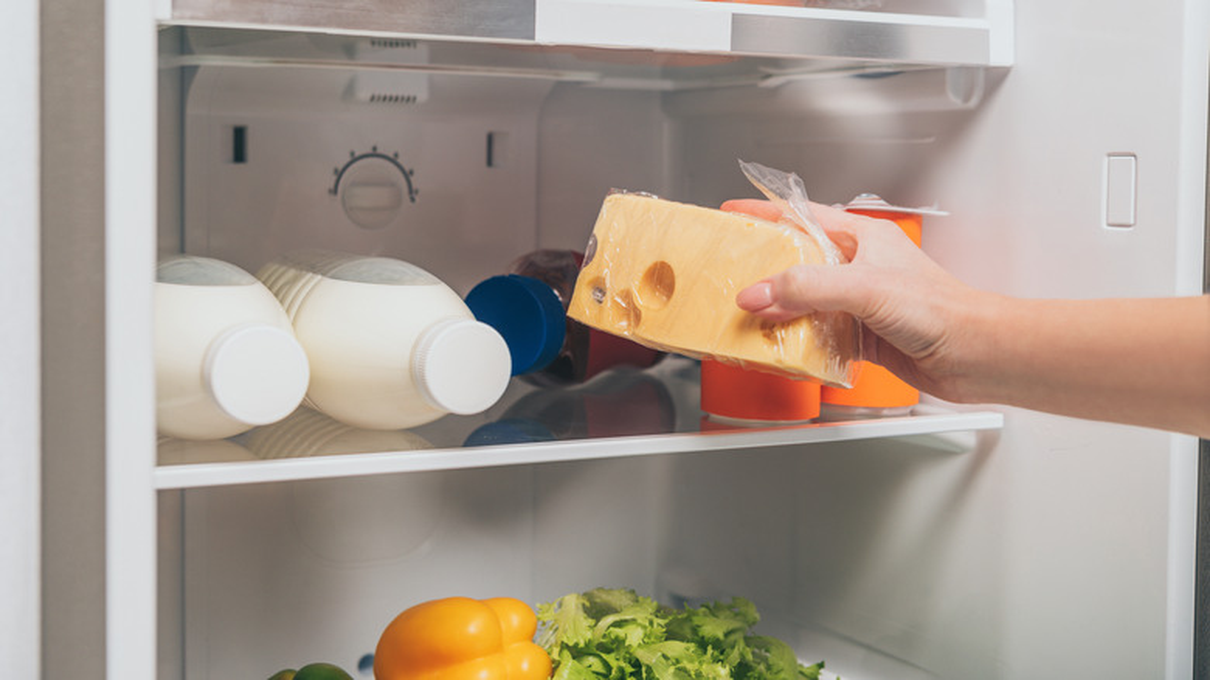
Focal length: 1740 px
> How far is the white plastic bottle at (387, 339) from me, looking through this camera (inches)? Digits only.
32.4
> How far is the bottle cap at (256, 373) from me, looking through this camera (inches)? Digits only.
30.8
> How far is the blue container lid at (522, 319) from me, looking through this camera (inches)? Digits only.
39.0
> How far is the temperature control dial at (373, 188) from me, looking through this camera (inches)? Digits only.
42.6
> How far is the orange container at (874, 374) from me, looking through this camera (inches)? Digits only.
37.5
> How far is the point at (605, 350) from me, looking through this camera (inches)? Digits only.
42.2
